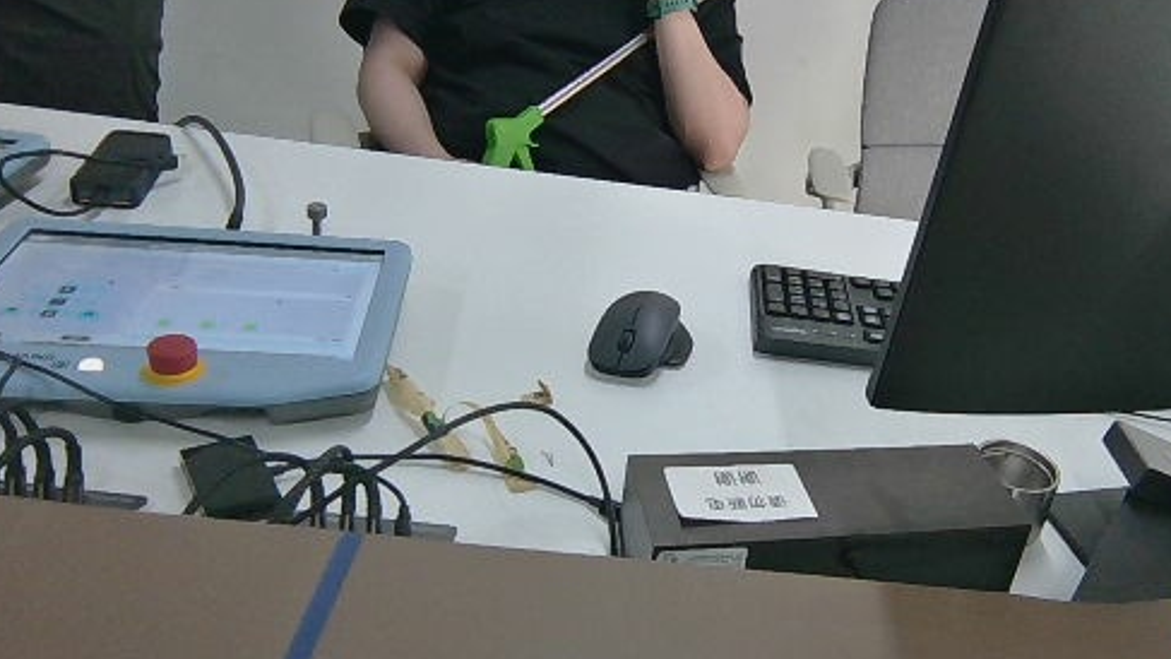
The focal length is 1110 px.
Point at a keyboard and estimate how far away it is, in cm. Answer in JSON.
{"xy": [813, 313], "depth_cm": 93.6}
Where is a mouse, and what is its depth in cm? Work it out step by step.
Pixel: (643, 335)
Opposite edges: (595, 334), (688, 334)
Size in pixels = 688 − 595 = 93 px
Physical size ≈ 7.4 cm
Distance from the camera = focal length × physical size / size in pixels = 1110 × 7.4 / 93 = 88.3 cm
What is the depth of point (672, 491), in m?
0.621
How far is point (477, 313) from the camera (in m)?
0.886
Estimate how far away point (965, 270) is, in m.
0.560
